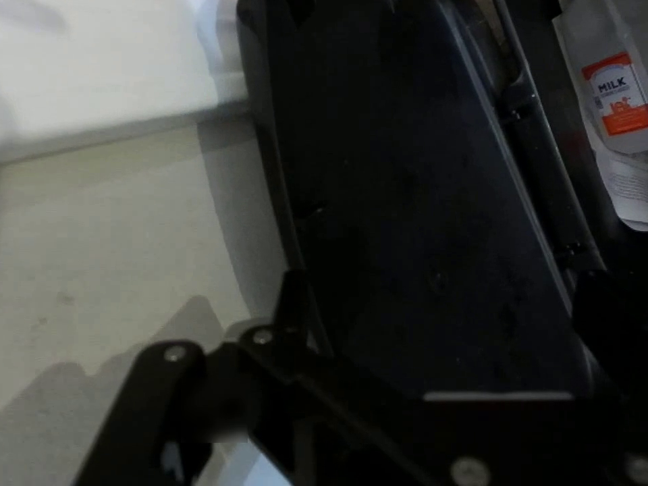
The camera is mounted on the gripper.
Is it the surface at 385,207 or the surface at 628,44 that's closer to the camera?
the surface at 385,207
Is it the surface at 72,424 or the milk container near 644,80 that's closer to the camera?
the surface at 72,424
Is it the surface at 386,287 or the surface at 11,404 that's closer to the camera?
the surface at 11,404
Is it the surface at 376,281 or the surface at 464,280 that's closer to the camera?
the surface at 376,281
